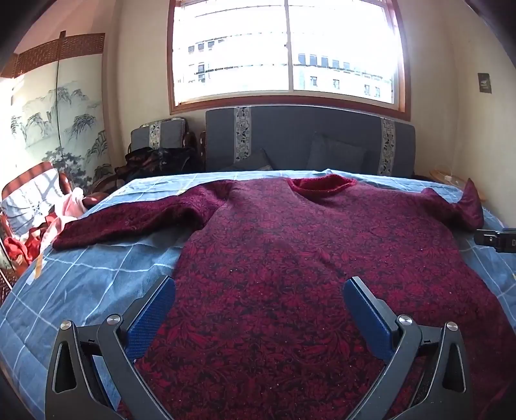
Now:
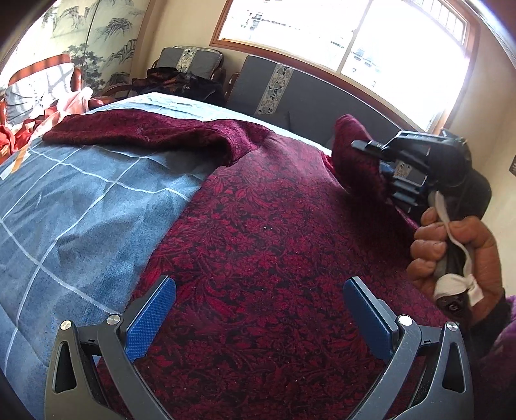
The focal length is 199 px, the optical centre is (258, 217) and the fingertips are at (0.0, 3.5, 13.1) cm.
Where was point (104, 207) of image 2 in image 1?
[115, 290]
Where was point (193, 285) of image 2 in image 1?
[178, 326]
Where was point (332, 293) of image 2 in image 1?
[298, 307]
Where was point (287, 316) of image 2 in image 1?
[252, 335]
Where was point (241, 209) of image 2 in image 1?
[211, 262]
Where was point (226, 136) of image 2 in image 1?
[190, 206]
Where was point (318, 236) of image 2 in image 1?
[279, 261]
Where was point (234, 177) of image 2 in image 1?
[204, 237]
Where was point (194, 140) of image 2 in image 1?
[169, 217]
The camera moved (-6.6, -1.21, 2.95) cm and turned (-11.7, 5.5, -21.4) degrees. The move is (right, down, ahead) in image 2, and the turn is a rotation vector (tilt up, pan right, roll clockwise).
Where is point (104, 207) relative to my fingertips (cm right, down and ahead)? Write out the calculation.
In image 1: (115, 290)
Lens distortion: too large to triangulate
Depth by eye ~ 15.5 cm
Right of the camera ~ -15.6 cm
Down from the camera ~ -1.0 cm
Offset = (right, down, depth) - fingertips = (-15.6, -1.0, 15.5) - (0.0, 3.5, 13.1) = (-15.6, -4.5, 2.4) cm
Between the fingers? no
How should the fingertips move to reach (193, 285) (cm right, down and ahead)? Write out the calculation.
In image 1: (178, 326)
Lens distortion: too large to triangulate
Depth by eye ~ 12.0 cm
Right of the camera ~ -4.3 cm
Down from the camera ~ 4.4 cm
Offset = (right, down, depth) - fingertips = (-4.3, 4.4, 12.0) - (0.0, 3.5, 13.1) = (-4.3, 0.9, -1.1) cm
Between the fingers? maybe
